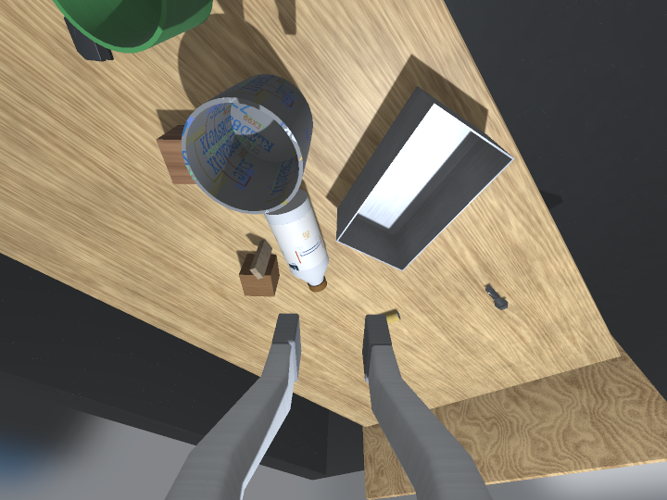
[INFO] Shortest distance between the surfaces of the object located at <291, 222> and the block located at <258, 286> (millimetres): 28
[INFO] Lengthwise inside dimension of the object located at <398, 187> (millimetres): 171
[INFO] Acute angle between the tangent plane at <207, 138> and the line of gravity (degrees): 1
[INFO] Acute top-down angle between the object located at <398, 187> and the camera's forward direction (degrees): 26
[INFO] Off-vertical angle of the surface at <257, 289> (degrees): 90
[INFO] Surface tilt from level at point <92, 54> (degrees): 0
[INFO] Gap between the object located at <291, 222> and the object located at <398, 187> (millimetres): 28
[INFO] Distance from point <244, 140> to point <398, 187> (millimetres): 203
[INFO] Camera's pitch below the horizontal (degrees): 50
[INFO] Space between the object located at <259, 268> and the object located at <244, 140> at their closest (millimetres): 125
